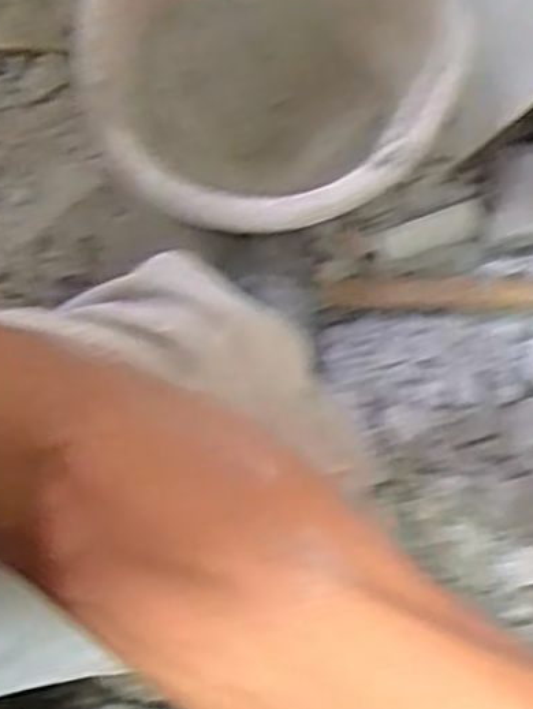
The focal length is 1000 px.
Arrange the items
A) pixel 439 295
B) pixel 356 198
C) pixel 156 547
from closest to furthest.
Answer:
1. pixel 156 547
2. pixel 356 198
3. pixel 439 295

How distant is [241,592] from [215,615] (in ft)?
0.035

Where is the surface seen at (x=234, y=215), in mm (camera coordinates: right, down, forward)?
(-21, -90, 653)

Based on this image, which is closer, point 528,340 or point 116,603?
point 116,603

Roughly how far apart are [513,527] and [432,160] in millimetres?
314

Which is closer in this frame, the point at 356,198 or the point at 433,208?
the point at 356,198

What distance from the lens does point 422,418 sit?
748 mm

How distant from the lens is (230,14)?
2.574 ft

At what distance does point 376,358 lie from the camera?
2.525 feet

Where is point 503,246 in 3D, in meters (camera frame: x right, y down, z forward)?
(0.187, -0.085, 0.810)

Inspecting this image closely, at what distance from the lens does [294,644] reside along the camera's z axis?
277mm

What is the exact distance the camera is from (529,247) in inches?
31.93

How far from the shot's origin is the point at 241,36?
0.794 m

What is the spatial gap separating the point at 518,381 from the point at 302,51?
304 millimetres

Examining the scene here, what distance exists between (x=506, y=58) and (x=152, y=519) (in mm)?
612

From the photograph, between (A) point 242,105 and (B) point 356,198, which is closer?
(B) point 356,198

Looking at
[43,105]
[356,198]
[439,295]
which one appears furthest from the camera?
[43,105]

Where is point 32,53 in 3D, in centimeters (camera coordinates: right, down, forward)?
(-20.0, -25.5, 85.5)

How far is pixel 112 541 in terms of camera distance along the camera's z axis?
283mm

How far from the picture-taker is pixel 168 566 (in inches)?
11.06

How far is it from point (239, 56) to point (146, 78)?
103mm

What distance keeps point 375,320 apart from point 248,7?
0.259m

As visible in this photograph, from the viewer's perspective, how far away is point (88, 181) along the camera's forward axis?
0.830 m
